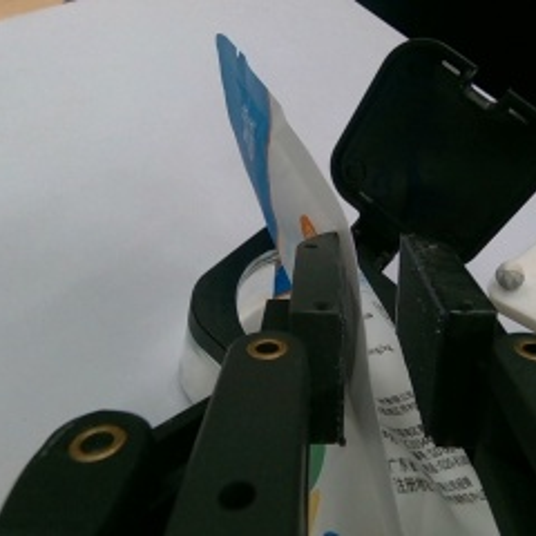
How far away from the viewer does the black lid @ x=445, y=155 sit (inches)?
Maybe 7.2 in.
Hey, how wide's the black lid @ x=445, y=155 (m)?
Around 0.073 m, I'd say.
